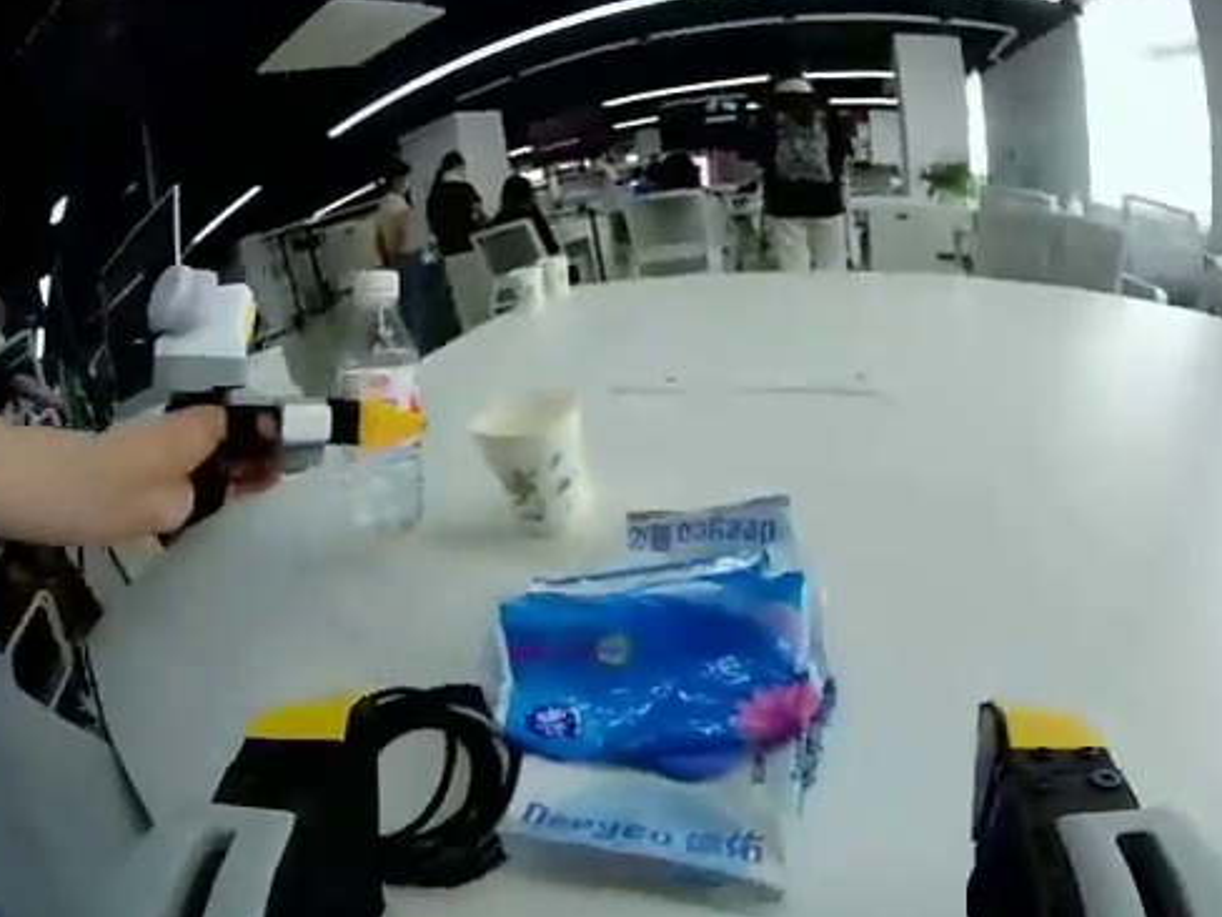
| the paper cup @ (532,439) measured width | 0.056 m |
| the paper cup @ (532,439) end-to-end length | 0.094 m |
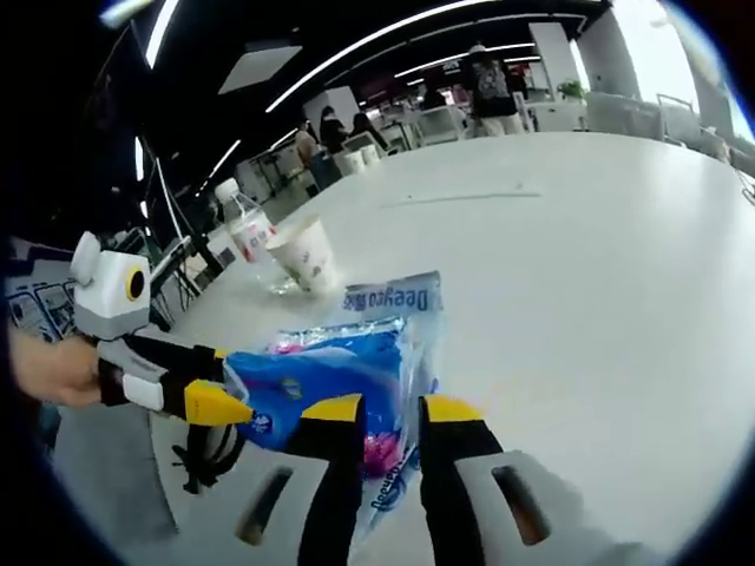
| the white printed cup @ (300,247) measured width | 0.057 m |
